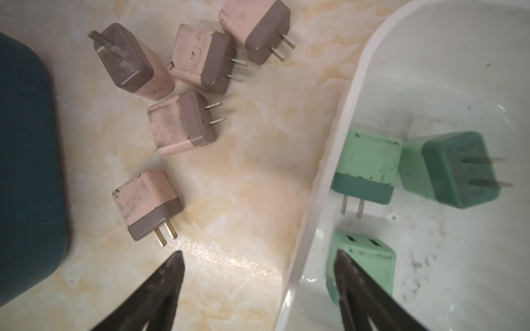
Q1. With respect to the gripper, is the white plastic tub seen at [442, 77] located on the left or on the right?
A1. right

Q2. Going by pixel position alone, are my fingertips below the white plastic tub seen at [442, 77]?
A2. Yes

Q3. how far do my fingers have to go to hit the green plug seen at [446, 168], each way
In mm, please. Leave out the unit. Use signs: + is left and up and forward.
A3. [-114, +34, +39]

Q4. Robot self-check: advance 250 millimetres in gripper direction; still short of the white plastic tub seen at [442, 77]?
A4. No

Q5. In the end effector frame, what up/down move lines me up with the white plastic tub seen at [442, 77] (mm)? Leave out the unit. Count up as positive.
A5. +78

